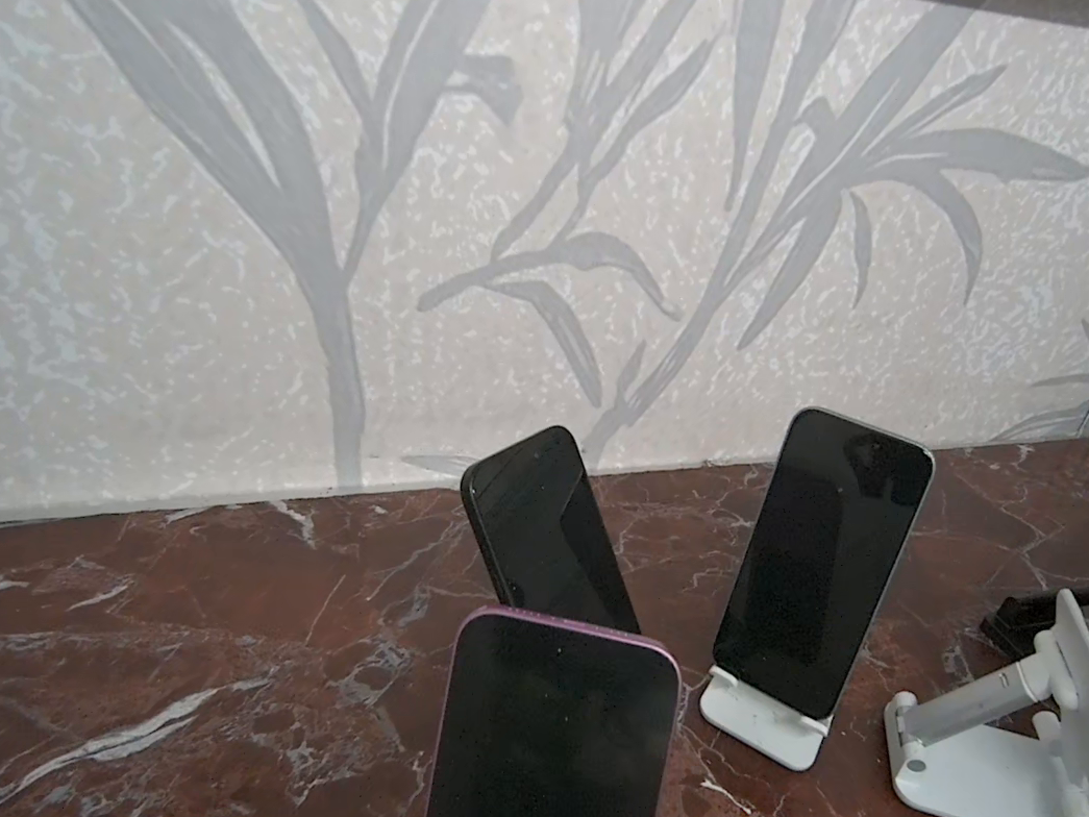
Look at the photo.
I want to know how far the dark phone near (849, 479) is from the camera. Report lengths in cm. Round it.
The dark phone near (849, 479) sits about 35 cm away.
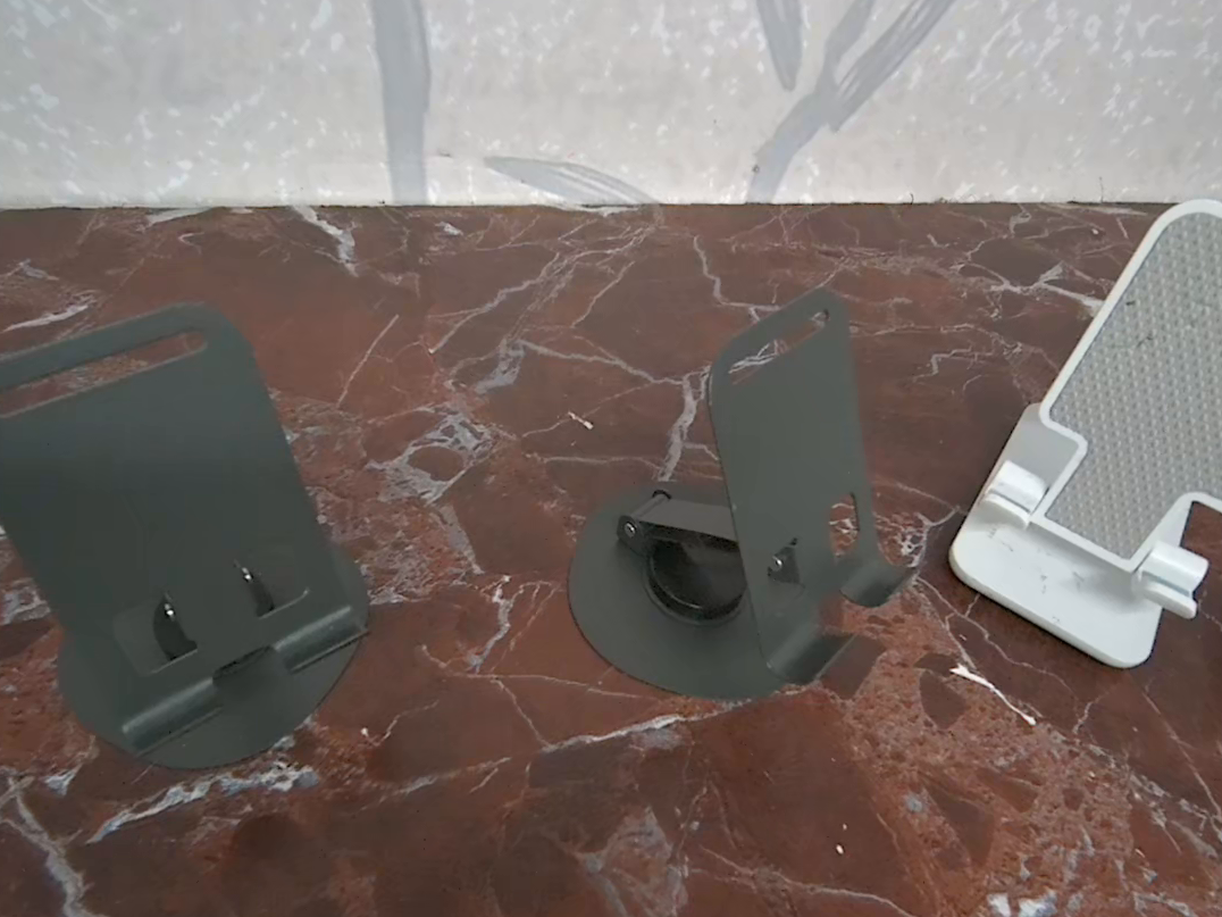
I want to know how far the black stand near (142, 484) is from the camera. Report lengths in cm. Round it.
The black stand near (142, 484) sits about 17 cm away.
